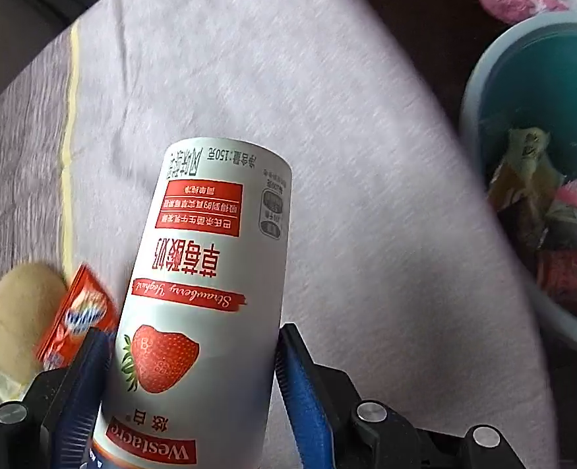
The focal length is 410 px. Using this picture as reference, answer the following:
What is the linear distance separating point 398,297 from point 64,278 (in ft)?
0.764

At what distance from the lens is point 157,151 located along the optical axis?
0.262 m

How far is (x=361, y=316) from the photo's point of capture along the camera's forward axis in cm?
18.0

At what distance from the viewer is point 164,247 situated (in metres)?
0.104

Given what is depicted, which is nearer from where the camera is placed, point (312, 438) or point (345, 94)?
point (312, 438)

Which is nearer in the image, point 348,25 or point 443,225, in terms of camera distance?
point 443,225

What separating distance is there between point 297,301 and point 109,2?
38.7cm

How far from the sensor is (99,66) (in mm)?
331

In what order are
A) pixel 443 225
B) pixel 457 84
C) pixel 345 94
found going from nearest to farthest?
pixel 443 225
pixel 345 94
pixel 457 84

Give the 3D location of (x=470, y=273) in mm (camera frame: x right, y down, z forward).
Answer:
(81, 16, 166)

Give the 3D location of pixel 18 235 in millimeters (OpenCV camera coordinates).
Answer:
(-243, 1, 311)

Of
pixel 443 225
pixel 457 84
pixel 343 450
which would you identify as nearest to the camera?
pixel 343 450

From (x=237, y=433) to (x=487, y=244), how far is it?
13.3 centimetres

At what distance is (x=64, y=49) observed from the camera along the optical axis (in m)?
0.381

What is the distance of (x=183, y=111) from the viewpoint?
263mm

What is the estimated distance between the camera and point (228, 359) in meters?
0.097

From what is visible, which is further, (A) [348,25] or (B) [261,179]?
(A) [348,25]

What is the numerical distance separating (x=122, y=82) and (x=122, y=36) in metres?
0.068

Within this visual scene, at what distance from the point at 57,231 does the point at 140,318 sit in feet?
0.785

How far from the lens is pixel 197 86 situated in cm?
26.5

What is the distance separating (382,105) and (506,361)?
0.138 m

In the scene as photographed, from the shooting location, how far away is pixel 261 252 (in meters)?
0.109

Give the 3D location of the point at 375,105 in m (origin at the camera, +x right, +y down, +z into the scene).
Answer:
(0.049, -0.068, 0.208)
